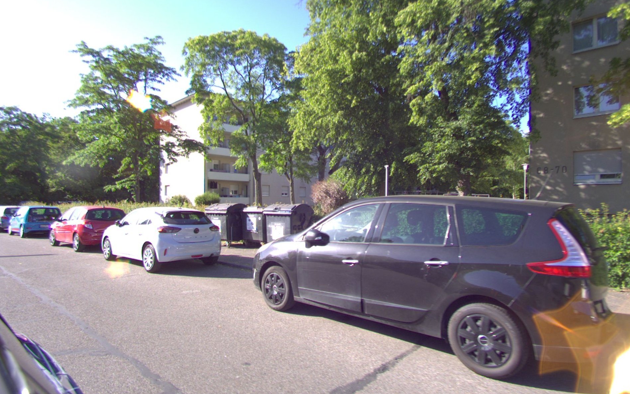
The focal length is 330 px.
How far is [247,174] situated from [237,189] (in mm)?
2186

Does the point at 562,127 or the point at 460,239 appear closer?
the point at 460,239

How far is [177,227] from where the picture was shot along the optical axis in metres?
7.37

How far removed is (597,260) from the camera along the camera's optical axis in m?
2.72

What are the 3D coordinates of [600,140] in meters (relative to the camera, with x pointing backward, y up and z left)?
(-13.84, 2.26, -11.71)

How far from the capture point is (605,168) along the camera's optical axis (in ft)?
45.5

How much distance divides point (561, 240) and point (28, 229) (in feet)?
63.8

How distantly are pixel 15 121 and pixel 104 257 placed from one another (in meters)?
43.8

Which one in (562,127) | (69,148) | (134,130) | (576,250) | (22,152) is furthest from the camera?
(69,148)

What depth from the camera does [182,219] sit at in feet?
25.4

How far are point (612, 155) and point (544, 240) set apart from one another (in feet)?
49.4

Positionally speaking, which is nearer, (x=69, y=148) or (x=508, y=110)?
(x=508, y=110)

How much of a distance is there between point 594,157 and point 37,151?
50319mm

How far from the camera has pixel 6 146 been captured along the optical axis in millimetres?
36843

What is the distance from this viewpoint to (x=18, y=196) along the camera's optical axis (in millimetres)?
41287

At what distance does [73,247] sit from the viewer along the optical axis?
1061 centimetres

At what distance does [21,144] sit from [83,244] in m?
40.2

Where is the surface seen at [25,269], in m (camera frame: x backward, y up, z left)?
(-7.68, -1.64, 6.80)

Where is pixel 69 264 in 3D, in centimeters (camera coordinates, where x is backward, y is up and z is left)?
(-831, -167, 622)

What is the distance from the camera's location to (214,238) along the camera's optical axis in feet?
26.6

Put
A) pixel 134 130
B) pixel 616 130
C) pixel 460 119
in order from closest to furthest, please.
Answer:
pixel 460 119 → pixel 616 130 → pixel 134 130

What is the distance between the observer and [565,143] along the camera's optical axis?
14595 mm
